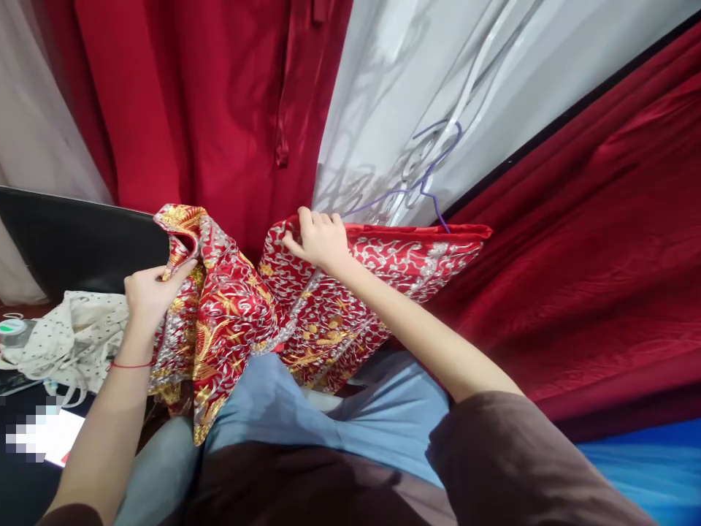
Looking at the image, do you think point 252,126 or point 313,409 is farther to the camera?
point 313,409

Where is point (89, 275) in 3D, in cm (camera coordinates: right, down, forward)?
(-71.4, 4.5, 45.7)

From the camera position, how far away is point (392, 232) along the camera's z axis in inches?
15.90

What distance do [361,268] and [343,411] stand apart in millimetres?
470

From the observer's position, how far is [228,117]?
306 mm

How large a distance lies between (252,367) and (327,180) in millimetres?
668

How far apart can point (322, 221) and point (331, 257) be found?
0.253 feet

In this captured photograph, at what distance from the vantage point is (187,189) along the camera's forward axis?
364 millimetres

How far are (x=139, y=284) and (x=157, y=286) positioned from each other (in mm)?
22

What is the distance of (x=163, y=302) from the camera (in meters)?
0.249

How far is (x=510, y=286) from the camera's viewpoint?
20.53 inches

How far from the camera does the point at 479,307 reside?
0.551 metres

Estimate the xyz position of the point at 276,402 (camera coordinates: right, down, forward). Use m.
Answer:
(-0.143, 0.362, 0.428)

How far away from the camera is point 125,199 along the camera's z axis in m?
0.305

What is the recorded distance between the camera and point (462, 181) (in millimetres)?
722

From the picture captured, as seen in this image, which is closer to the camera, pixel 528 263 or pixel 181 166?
pixel 181 166

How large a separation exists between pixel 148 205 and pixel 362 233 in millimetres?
386

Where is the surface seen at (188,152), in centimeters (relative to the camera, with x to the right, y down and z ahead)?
(-26.0, -24.3, 31.8)

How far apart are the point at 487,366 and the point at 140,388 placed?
396mm

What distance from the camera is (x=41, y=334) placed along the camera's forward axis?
0.273 metres
